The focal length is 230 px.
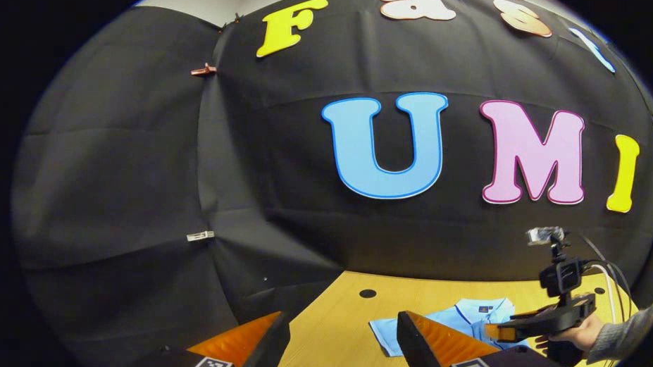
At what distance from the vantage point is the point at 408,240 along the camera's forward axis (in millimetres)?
622

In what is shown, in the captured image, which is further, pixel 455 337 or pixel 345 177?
pixel 345 177

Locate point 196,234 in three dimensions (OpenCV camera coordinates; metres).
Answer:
(-0.448, 0.180, 0.657)

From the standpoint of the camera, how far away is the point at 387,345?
34.6cm

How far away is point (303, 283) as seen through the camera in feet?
2.517

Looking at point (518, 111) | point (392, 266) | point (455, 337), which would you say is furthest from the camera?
point (392, 266)

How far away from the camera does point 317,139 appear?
0.656 meters

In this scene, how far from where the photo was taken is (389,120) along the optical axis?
0.562 meters

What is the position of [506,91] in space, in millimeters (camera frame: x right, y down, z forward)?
(462, -308, 412)

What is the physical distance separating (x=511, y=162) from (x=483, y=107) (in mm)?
177

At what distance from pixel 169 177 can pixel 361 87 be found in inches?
26.37

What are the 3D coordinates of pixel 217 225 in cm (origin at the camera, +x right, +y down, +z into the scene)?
(-38.4, 15.1, 71.0)

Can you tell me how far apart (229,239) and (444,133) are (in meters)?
0.762

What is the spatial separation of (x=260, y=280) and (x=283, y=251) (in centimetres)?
15.8

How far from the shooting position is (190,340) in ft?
1.669

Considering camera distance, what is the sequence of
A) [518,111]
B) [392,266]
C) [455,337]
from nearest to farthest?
[455,337]
[518,111]
[392,266]

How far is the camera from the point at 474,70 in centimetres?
44.4

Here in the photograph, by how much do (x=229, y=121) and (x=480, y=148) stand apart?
81.7cm

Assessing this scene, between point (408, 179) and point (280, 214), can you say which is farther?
point (280, 214)

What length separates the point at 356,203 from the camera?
64.3 cm

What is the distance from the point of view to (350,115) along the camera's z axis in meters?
0.603

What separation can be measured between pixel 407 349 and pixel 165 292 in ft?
2.530
